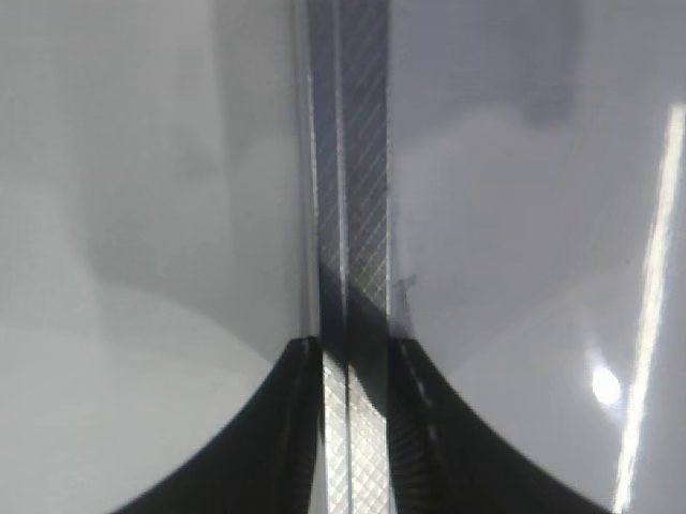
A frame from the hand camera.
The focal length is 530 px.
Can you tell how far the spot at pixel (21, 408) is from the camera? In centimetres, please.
roughly 12.4 centimetres
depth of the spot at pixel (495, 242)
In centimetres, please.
roughly 12.9 centimetres
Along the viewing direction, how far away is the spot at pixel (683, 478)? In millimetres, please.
roughly 165 millimetres
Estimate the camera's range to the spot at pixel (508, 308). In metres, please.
roughly 0.136 metres
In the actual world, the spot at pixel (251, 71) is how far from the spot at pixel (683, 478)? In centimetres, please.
roughly 17.5 centimetres
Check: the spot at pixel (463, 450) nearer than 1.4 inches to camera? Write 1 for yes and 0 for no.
0
